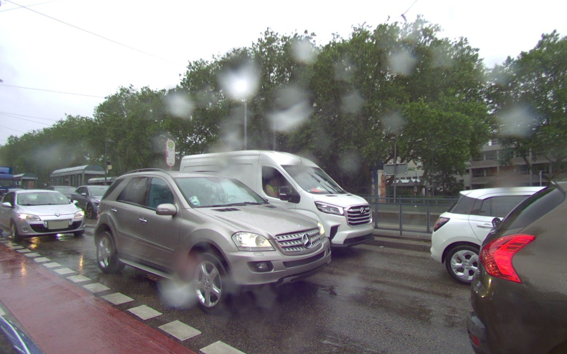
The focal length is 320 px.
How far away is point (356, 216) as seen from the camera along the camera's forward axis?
6.67 metres

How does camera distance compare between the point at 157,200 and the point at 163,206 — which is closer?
the point at 163,206

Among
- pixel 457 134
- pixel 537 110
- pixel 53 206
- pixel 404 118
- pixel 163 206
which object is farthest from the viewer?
pixel 537 110

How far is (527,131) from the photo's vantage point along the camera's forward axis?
135 feet

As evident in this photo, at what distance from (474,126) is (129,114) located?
51802 millimetres

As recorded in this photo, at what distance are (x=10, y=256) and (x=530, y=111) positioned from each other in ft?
164

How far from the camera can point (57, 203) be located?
9.19 metres

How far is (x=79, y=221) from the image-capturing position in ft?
31.4

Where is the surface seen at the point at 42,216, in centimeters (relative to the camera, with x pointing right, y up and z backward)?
(-671, -107, -892)

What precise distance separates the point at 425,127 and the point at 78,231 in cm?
2800

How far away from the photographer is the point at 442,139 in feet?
98.1

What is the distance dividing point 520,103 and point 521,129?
127 inches

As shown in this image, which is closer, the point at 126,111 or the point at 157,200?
the point at 157,200

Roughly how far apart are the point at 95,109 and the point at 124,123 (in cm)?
2194

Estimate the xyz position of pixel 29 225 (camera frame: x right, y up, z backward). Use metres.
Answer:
(-6.98, -1.31, -8.76)

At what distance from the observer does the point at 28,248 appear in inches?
337

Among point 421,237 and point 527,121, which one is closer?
point 421,237

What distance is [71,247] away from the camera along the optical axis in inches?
330

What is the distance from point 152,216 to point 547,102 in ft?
168

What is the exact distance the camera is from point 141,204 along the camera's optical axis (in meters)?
4.77

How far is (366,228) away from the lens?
6920mm

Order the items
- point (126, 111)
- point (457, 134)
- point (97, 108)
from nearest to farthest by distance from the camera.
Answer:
point (457, 134) < point (126, 111) < point (97, 108)

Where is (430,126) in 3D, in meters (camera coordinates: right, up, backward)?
(13.84, 4.67, -30.86)
